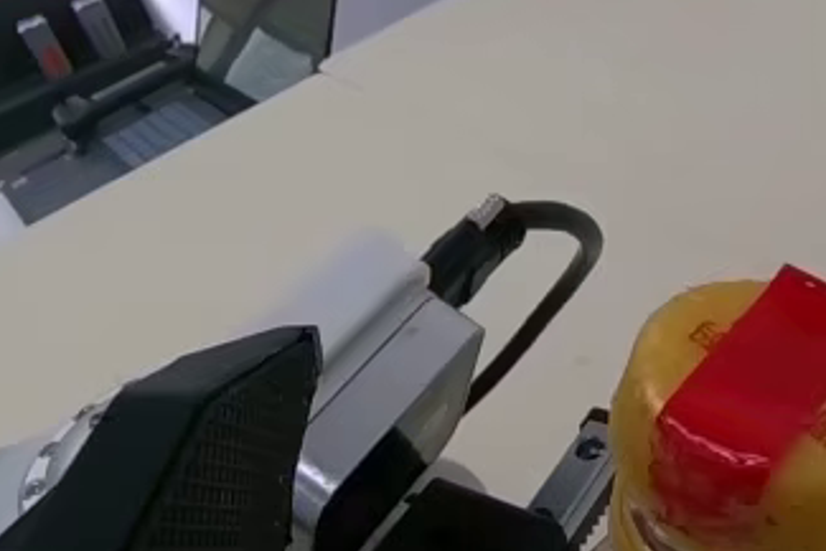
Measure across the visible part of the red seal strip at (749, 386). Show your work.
Physical span: about 1.1 cm
Opposite edges: (707, 353), (809, 433)
Span in pixels = sqrt((809 - 707)^2 + (433 - 353)^2) = 130 px
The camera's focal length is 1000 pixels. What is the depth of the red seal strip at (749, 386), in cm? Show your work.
Distance = focal length * physical span / span in pixels = 1000 * 1.1 / 130 = 8.5 cm
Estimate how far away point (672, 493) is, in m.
0.087
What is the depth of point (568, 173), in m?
0.556
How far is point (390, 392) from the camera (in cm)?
16.7
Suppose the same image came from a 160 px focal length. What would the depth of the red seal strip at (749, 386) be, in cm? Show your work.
Distance = focal length * physical span / span in pixels = 160 * 1.1 / 130 = 1.4 cm
